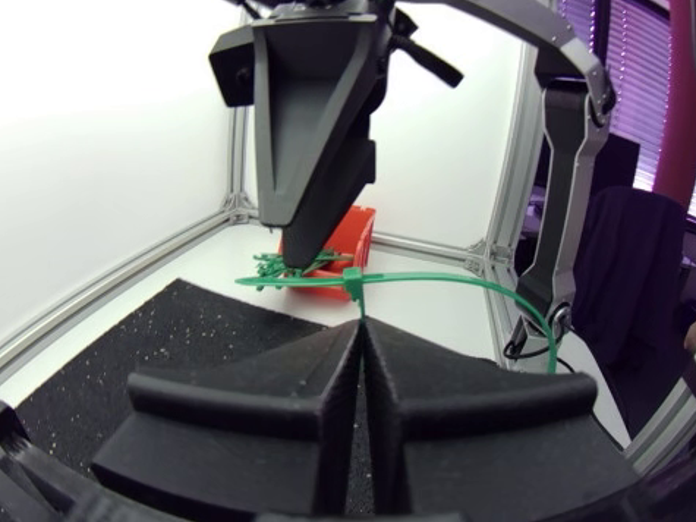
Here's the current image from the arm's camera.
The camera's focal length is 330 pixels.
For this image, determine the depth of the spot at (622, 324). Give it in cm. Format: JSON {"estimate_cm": 78.9}
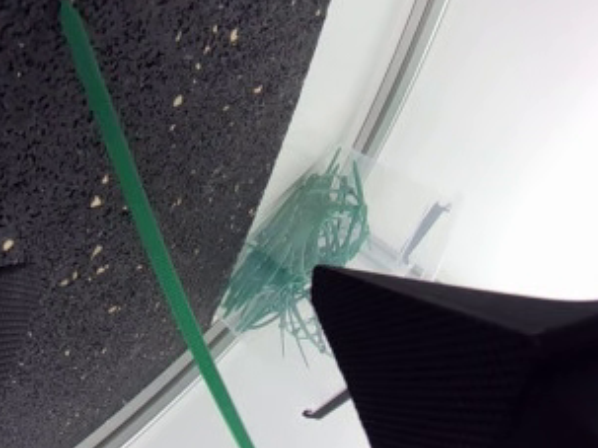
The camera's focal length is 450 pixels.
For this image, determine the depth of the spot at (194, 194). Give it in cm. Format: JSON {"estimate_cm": 23.3}
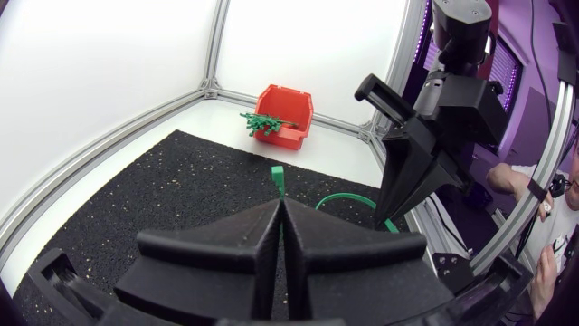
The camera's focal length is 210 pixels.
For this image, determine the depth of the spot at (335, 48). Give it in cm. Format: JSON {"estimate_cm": 68.3}
